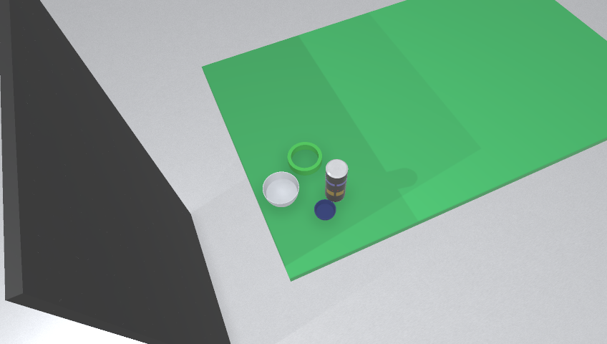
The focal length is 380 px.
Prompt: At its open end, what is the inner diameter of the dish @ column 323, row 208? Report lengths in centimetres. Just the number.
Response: 5.3

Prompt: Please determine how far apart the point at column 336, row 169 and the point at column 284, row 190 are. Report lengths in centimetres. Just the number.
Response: 18.4

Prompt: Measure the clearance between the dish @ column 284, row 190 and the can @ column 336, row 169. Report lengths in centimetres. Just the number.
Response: 6.7

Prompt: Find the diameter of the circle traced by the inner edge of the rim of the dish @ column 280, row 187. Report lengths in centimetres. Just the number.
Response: 9.2

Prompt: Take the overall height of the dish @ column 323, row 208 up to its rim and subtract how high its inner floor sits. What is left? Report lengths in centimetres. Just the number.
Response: 1.5

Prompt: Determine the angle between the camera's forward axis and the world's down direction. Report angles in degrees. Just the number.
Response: 31

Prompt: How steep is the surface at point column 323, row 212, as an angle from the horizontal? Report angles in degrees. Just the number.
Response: 0

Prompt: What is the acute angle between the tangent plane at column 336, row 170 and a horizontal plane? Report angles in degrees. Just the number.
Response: 0

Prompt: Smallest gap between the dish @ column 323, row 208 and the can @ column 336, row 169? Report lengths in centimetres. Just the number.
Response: 0.6

